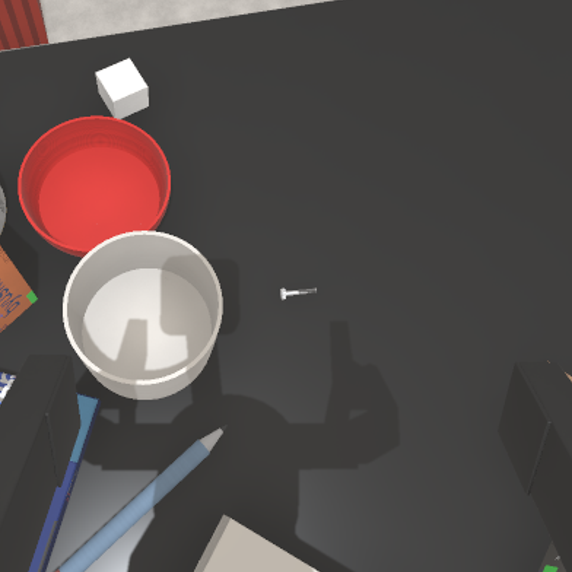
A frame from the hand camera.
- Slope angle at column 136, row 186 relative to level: 0°
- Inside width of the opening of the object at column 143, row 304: 3 inches
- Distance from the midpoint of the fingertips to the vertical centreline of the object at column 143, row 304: 3 inches
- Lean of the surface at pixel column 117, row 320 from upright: 90°
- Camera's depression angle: 71°
